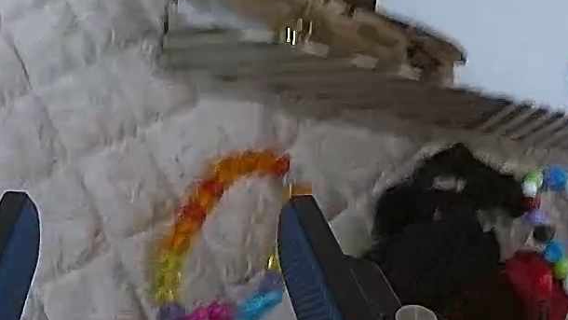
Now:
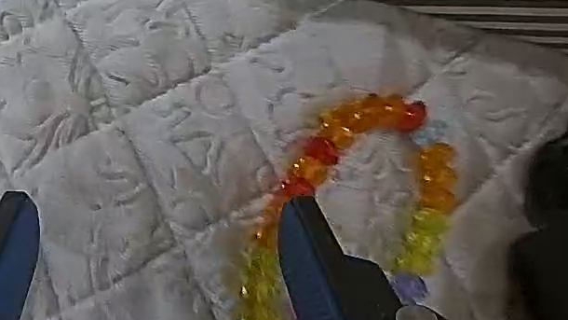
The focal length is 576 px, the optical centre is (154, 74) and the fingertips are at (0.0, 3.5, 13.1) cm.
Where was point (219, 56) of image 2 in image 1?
[142, 123]
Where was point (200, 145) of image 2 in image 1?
[128, 182]
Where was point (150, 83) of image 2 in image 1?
[94, 140]
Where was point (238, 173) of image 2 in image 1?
[153, 201]
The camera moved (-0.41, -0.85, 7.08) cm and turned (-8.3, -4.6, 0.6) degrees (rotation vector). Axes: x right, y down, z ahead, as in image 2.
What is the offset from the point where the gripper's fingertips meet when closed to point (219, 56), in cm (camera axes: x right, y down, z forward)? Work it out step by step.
In image 1: (142, 123)
Lens distortion: small
With the camera's turn undone = (142, 123) rotated by (8.3, 4.6, -0.6) degrees = (188, 39)
Disparity in x = 188 − 219 = -31 px
Pixels from centre = 188 − 154 = 34 px
Depth = (focal length × move right − pixels from centre × move ahead) ÷ disparity = (576 × (-0.41) − 34 × 7.08) ÷ (-31) = (-236.16 − 240.72) ÷ (-31) = -476.88 ÷ (-31) = 15.4 cm
Right of the camera = (x − centre x) × depth ÷ focal length = (219 − 154) × 15.4 ÷ 576 = 1.7 cm
Down from the camera = (y − centre y) × depth ÷ focal length = (56 − 74) × 15.4 ÷ 576 = -0.5 cm
From the fingertips = (right, down, depth) − fingertips = (1.7, -0.5, 15.4) − (0.0, 3.5, 13.1) = (1.7, -4.0, 2.3) cm
Is that point where the fingertips would close? no
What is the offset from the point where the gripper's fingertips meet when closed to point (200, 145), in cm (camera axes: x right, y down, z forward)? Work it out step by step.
In image 1: (128, 182)
Lens distortion: small
With the camera's turn undone = (128, 182) rotated by (8.3, 4.6, -0.6) degrees = (175, 97)
Disparity in y = 97 − 145 = -48 px
Pixels from centre = 97 − 74 = 23 px
Depth = (focal length × move down − pixels from centre × move ahead) ÷ disparity = (576 × (-0.85) − 23 × 7.08) ÷ (-48) = (-489.6 − 162.84) ÷ (-48) = -652.44 ÷ (-48) = 13.6 cm
Right of the camera = (x − centre x) × depth ÷ focal length = (200 − 154) × 13.6 ÷ 576 = 1.1 cm
Down from the camera = (y − centre y) × depth ÷ focal length = (145 − 74) × 13.6 ÷ 576 = 1.7 cm
From the fingertips = (right, down, depth) − fingertips = (1.1, 1.7, 13.6) − (0.0, 3.5, 13.1) = (1.1, -1.8, 0.5) cm
Is that point where the fingertips would close? maybe
